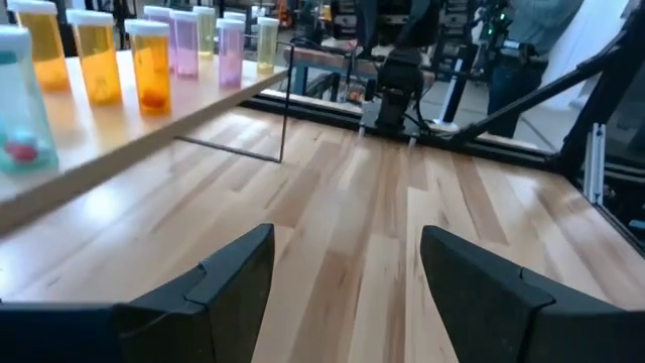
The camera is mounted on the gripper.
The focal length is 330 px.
gripper move toward the pink bottle at (x=229, y=26) (cm; use signs: + is left and up and forward): 10.0, 9.0, 23.8
gripper move toward the white cap at (x=139, y=26) (cm; use signs: + is left and up and forward): 12.9, 7.9, 13.2
